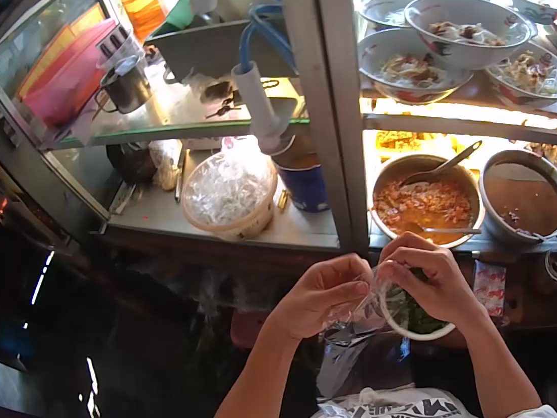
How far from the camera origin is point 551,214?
462 millimetres

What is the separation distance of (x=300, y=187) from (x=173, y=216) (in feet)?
1.266

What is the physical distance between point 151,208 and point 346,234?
0.590 meters

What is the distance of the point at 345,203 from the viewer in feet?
1.671

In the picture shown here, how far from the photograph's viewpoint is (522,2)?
1.079 feet

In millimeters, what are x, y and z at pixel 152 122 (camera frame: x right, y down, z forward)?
(-418, -269, 926)

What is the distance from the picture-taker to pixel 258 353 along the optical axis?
1.164ft

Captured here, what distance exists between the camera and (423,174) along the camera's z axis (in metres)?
0.626

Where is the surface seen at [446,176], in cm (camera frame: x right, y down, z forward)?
(36.2, -7.0, 60.1)

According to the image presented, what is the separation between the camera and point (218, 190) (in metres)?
0.695

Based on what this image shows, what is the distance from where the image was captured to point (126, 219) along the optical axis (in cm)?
88.7

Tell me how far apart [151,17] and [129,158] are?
40.5 centimetres

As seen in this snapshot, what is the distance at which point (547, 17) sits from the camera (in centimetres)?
30.5

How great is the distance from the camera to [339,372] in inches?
11.48

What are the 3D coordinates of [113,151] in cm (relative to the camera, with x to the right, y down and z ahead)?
(-51.7, -16.6, 85.2)

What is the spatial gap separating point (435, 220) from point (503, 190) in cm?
17.3

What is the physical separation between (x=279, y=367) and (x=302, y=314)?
0.089 metres
